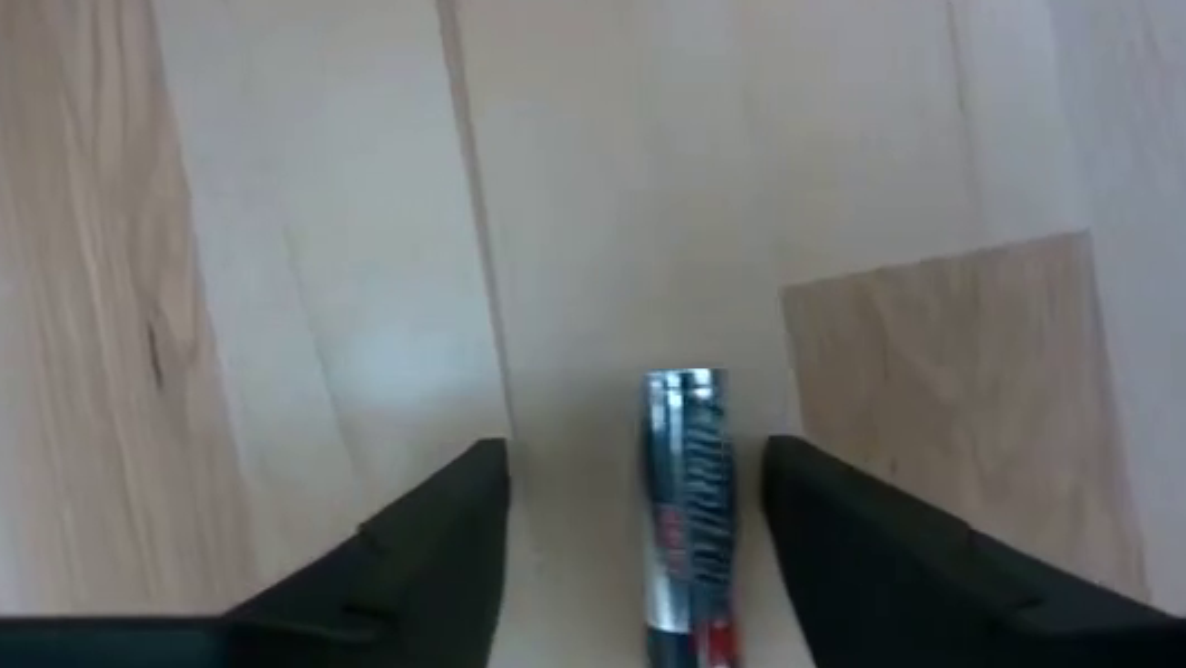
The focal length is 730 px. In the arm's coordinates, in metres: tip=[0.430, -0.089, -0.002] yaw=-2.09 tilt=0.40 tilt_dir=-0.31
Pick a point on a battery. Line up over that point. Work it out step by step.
Battery: pixel (689, 463)
Spot straight below the gripper: (636, 474)
Error right in the picture ≈ 0.007 m
Error up in the picture ≈ 0.004 m
Picture right, in the arm's axes = (cos(yaw), sin(yaw)) = (cos(-2.09), sin(-2.09)) = (-0.496, -0.868)
Picture up, in the arm's axes = (-sin(yaw), cos(yaw)) = (0.868, -0.496)
Move = error right * picture right + error up * picture up = 0.007 * (-0.496, -0.868) + 0.004 * (0.868, -0.496) = (0.000, -0.008) m
Goal = tip + move = (0.430, -0.089) + (0.000, -0.008) = (0.430, -0.097) m
Length of the move = sqrt(0.000^2 + (-0.008)^2) = 0.008 m
Lined up before the move (within 0.02 m)? 0.008 < 0.02, so yes
